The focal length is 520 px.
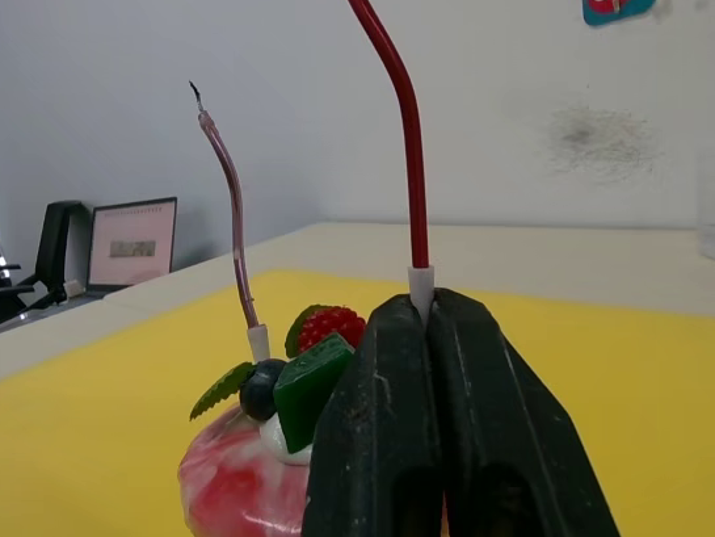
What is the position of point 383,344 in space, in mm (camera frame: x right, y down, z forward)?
(4, 11, 75)

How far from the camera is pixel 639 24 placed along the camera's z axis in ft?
1.74

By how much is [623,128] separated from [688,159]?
3.01 inches

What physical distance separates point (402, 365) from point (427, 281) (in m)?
0.02

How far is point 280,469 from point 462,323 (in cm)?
5.1

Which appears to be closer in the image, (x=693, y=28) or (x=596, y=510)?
(x=596, y=510)

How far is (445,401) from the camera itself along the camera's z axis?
68 mm

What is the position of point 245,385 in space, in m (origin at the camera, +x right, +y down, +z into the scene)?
(-0.026, 0.027, 0.123)

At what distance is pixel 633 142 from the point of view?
0.57 m

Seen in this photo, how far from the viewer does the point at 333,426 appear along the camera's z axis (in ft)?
0.22

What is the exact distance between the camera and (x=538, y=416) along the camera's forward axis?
63 millimetres

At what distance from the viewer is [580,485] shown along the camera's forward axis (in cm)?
5.7

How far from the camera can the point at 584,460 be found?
0.06m

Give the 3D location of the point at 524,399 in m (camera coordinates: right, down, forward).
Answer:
(0.021, 0.017, 0.065)

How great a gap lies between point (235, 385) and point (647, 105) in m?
0.58

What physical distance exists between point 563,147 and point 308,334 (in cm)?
58.4

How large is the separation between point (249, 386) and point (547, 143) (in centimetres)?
60.9

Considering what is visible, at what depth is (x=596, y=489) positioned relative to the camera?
5.8 centimetres

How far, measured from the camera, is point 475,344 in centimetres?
7.3
